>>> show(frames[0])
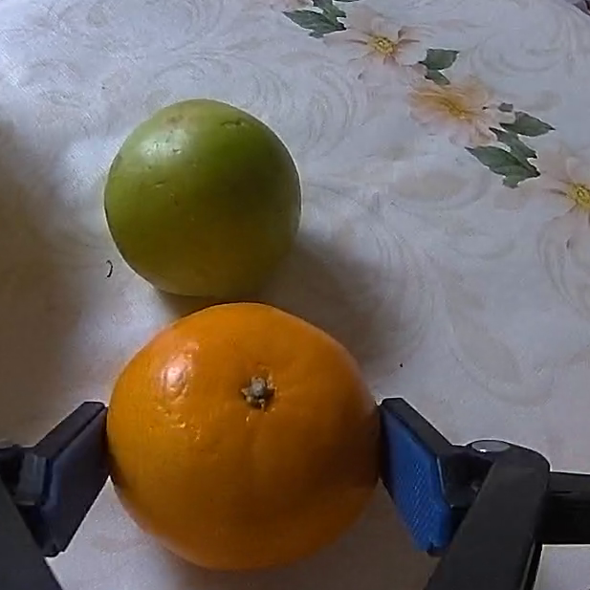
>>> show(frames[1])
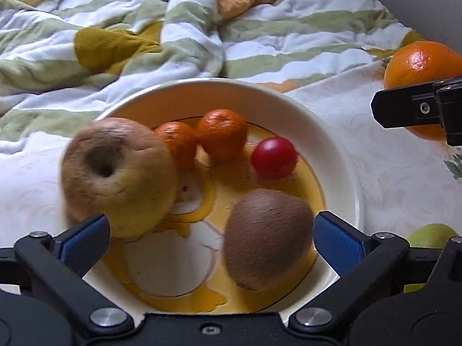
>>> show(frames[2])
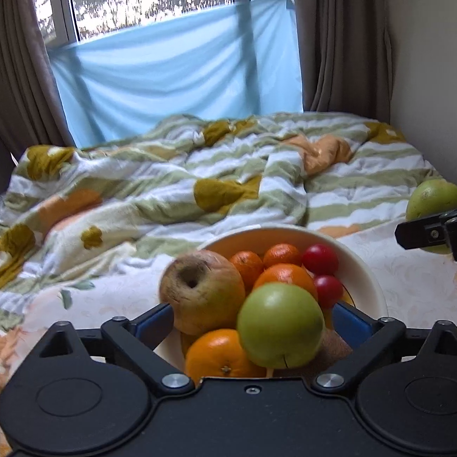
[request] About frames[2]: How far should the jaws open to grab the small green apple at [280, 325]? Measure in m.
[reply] Around 0.05 m
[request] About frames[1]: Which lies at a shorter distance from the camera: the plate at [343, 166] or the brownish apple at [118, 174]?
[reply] The brownish apple
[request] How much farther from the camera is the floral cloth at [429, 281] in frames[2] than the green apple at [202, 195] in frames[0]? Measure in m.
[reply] 0.07 m
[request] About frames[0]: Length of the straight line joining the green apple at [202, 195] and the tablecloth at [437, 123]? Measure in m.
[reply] Around 0.11 m
